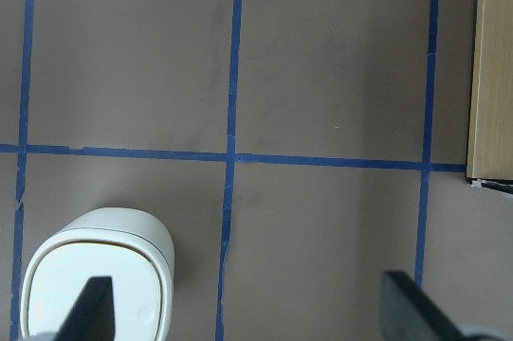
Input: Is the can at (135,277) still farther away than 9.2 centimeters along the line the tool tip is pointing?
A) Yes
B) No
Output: A
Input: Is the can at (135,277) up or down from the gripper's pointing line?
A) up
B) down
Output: B
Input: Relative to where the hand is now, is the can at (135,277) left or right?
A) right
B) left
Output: B
